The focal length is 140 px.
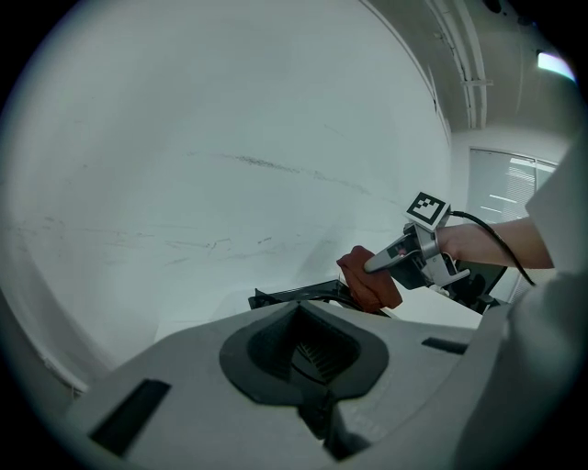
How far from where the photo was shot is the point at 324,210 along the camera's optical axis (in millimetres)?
298

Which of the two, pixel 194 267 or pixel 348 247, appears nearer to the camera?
pixel 194 267

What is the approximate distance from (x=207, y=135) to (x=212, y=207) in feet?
0.360

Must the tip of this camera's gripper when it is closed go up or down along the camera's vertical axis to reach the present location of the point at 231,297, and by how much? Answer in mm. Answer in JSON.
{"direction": "down", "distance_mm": 73}

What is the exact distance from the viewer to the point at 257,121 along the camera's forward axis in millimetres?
185

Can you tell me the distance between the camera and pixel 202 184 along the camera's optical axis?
0.583 ft

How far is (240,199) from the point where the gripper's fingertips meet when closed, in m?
0.178

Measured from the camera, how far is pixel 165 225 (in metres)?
0.165

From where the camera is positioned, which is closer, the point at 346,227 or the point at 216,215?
the point at 216,215

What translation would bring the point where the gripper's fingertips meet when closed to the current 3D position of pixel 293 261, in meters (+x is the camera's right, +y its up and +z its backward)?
(-0.012, -0.005, -0.186)

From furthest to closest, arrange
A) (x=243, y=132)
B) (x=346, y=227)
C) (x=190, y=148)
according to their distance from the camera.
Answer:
(x=346, y=227) > (x=243, y=132) > (x=190, y=148)

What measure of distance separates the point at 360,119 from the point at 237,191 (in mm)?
351

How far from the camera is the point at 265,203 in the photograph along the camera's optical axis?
23.2 centimetres

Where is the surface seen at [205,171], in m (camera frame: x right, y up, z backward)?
(-0.133, 0.094, -0.174)

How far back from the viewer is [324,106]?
22.6 cm

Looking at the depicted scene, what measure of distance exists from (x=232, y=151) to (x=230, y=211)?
0.095m

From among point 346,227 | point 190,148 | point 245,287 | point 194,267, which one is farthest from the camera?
point 346,227

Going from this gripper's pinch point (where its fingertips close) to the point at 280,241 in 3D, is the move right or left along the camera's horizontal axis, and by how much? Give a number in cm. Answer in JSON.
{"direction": "left", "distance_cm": 3.6}

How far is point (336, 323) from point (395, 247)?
0.709 feet

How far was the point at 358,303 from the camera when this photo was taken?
0.813 feet

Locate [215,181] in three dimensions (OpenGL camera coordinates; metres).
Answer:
(-0.120, 0.080, -0.185)

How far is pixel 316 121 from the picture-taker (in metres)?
0.229

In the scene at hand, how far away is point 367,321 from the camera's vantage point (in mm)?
66

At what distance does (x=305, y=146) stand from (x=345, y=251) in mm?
282

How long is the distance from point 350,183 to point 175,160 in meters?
0.347

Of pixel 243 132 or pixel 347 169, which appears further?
pixel 347 169

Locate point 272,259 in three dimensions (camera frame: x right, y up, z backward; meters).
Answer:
(-0.045, -0.049, -0.270)
